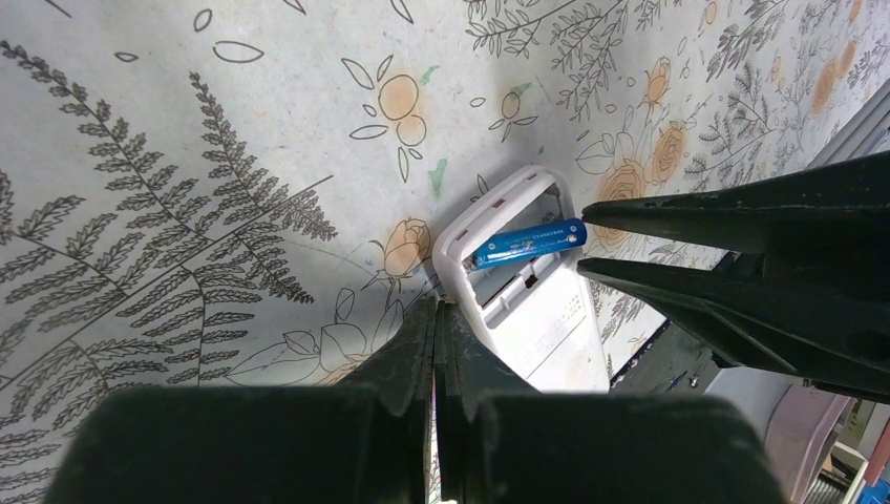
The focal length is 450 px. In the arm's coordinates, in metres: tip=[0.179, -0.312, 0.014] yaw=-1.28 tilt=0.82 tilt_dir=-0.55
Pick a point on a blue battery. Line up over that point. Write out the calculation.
Blue battery: pixel (532, 242)
Where the gripper would land: (430, 307)
Gap right in the image ≈ 0.027 m
Gap up in the image ≈ 0.023 m
Image right, in the arm's axes = (cos(yaw), sin(yaw)) = (cos(-1.28), sin(-1.28)) = (0.287, -0.958)
Image up, in the arm's axes = (-sin(yaw), cos(yaw)) = (0.958, 0.287)
Move = gap right × image right + gap up × image up = 0.027 × (0.287, -0.958) + 0.023 × (0.958, 0.287) = (0.030, -0.019) m
New position = tip + move = (0.179, -0.312) + (0.030, -0.019) = (0.209, -0.331) m
Length of the move = √(0.030² + (-0.019)²) = 0.036 m
Already lined up (within 0.02 m)? 0.036 ≥ 0.02, so no
